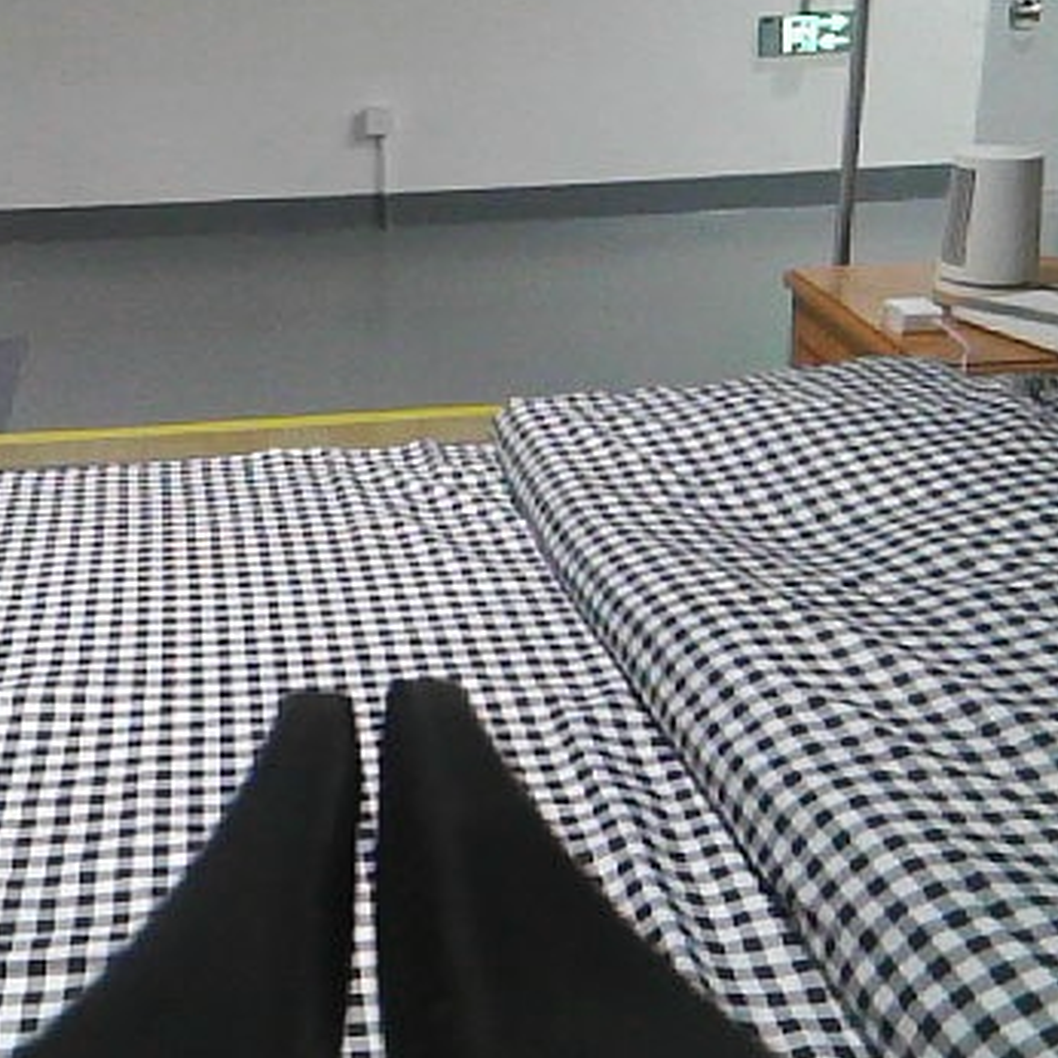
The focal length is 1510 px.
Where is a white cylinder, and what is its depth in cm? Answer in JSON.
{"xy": [992, 249], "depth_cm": 197.6}
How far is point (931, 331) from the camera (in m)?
1.846
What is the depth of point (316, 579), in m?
1.253
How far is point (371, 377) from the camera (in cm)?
335.9
